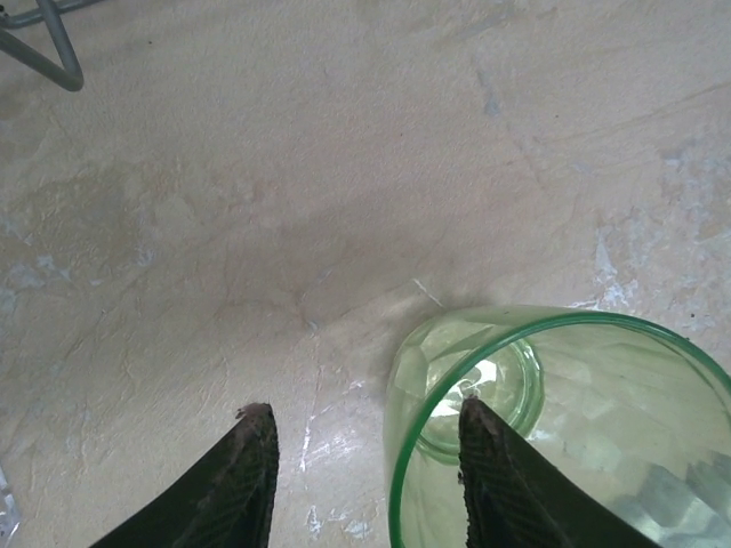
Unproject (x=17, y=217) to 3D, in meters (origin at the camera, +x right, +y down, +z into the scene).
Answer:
(-0.132, -0.021, 0.169)

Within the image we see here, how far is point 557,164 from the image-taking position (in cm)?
18.1

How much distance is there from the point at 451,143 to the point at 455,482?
0.139m

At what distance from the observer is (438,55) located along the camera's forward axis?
177mm

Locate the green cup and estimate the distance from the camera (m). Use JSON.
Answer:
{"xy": [571, 434], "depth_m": 0.187}

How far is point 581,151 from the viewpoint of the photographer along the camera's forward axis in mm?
182

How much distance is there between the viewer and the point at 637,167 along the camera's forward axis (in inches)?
7.22

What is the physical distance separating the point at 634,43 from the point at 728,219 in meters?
0.084

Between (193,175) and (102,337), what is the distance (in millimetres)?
73

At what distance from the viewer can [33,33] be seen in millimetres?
167

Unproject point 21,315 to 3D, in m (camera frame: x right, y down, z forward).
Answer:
(-0.132, 0.017, 0.171)

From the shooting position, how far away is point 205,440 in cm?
17.8

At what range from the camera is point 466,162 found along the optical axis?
0.179 metres

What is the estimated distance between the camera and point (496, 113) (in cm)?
17.9

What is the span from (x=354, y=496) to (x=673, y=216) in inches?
6.97
